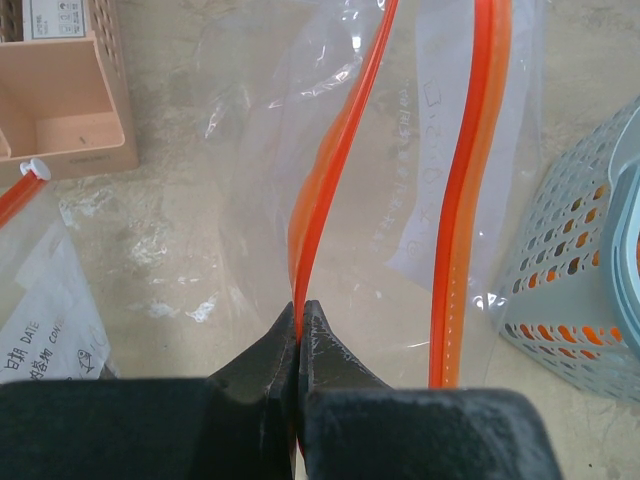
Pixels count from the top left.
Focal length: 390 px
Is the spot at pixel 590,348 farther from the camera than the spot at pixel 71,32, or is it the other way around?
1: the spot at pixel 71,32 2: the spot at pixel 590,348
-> 1
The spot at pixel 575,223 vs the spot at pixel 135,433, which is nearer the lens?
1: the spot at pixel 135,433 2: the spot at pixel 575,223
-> 1
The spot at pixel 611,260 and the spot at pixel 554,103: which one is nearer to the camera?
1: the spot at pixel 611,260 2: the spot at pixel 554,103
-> 1
